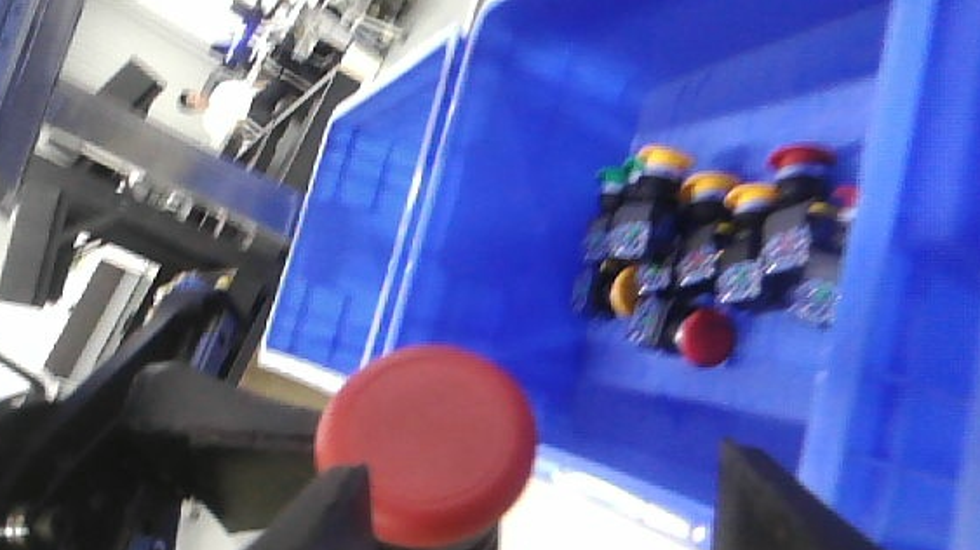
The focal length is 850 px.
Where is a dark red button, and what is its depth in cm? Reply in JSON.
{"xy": [439, 422], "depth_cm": 13.6}
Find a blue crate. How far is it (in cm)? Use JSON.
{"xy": [340, 282], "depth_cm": 107.0}
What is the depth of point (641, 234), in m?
0.560
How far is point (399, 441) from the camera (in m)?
0.134
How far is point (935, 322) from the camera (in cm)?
26.3
